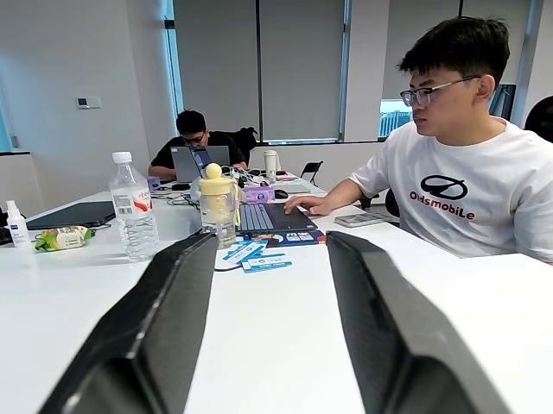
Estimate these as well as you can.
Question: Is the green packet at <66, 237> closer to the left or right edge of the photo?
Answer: left

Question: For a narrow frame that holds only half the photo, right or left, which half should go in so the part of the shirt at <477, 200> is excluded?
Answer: left

